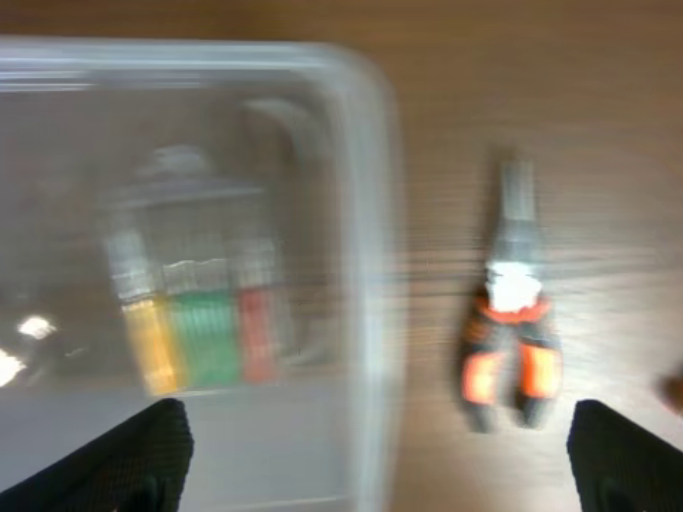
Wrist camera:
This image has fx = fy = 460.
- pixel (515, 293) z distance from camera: 242 mm.
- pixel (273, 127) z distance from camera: 222 mm.
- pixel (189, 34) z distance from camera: 207 mm.
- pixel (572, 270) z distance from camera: 252 mm.
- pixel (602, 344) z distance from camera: 271 mm.
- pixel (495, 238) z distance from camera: 244 mm.
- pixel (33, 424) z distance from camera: 286 mm.
